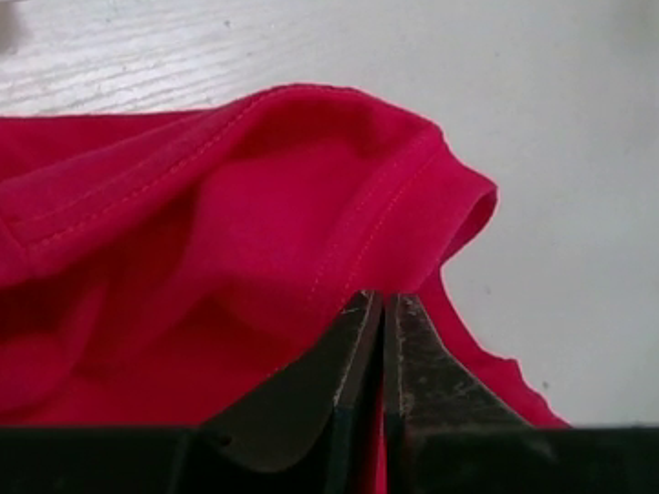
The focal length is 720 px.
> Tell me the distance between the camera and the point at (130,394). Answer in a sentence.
In this image, the depth of the point at (130,394) is roughly 23.0 cm.
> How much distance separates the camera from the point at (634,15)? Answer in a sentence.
From the lens, the point at (634,15) is about 44.2 cm away.
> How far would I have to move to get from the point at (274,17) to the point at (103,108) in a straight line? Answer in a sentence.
The estimated distance from the point at (103,108) to the point at (274,17) is 8.8 cm.
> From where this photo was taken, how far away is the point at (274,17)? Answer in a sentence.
As far as I can tell, the point at (274,17) is 31.4 cm from the camera.
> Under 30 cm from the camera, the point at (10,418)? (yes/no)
yes
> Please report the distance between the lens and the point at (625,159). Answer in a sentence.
The camera sees the point at (625,159) at a depth of 40.7 cm.
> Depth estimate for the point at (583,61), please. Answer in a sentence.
The photo places the point at (583,61) at a depth of 40.8 cm.
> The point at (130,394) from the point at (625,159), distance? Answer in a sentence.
The straight-line distance between the point at (130,394) and the point at (625,159) is 31.1 cm.
